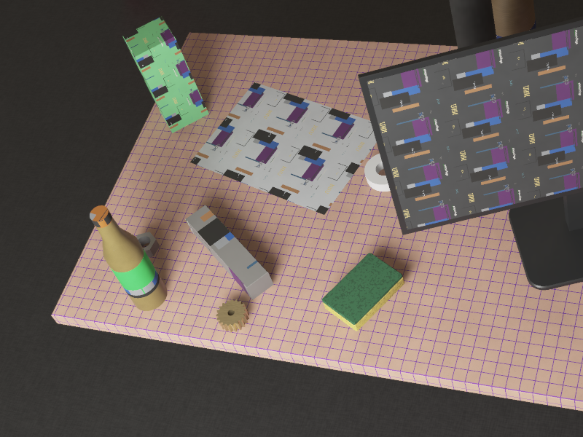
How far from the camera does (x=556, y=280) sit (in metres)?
1.695

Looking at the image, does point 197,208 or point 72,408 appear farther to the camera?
point 72,408

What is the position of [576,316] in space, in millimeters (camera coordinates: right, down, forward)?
(421, 145, 1662)

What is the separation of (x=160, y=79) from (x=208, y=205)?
0.793ft

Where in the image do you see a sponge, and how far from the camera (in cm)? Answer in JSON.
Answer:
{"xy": [363, 291], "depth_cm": 174.9}

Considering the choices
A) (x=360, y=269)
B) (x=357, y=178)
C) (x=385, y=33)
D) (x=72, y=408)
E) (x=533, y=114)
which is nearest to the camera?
(x=533, y=114)

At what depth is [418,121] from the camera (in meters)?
1.497

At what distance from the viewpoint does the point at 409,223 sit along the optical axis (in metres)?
1.666

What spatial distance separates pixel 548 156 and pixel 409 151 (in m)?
0.205

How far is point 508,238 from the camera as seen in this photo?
5.820 feet

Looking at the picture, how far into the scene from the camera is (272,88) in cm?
210.1

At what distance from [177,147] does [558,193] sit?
2.423ft

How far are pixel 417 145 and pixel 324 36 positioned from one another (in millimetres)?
1566

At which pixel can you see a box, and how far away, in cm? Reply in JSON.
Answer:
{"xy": [229, 252], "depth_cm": 184.5}

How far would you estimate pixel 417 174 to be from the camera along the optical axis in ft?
5.186

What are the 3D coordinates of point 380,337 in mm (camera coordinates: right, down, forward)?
(135, 182, 1722)

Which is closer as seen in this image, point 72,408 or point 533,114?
point 533,114

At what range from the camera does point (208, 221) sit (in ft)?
6.217

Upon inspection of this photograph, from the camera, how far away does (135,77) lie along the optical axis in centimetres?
313.1
